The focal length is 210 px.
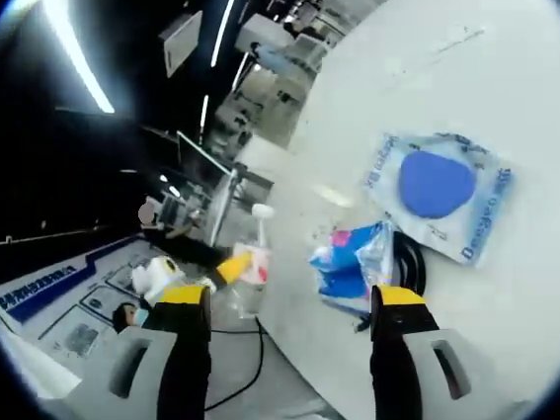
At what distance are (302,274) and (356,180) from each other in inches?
7.68

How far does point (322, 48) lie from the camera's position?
2.163 metres

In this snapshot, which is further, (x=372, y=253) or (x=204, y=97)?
(x=204, y=97)

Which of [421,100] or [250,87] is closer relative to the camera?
[421,100]

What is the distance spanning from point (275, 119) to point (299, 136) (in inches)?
174.80

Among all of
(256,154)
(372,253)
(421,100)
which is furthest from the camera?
(256,154)

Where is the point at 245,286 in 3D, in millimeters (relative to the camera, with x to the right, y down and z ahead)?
(-49, 108, 281)

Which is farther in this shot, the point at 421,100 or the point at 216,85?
the point at 216,85

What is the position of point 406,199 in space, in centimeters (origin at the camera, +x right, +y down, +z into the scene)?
(14.6, -1.0, 21.1)

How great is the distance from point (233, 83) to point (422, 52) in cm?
540.2

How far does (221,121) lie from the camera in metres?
4.939

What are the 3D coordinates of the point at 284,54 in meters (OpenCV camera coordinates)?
(0.067, -2.752, 2.984)

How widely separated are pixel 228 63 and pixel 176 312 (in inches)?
227.97

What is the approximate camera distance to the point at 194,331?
6.4cm

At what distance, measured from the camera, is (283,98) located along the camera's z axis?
4.376 meters

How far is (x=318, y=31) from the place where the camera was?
2.139 meters

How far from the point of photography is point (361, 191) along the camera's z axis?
314 millimetres

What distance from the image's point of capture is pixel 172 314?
7.2cm

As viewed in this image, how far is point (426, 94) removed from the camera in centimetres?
22.9

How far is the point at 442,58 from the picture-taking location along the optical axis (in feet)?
0.642

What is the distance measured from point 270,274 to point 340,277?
27.6 cm

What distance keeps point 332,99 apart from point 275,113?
4.568 m

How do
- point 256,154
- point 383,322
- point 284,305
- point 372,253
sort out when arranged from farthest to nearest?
point 256,154, point 284,305, point 372,253, point 383,322
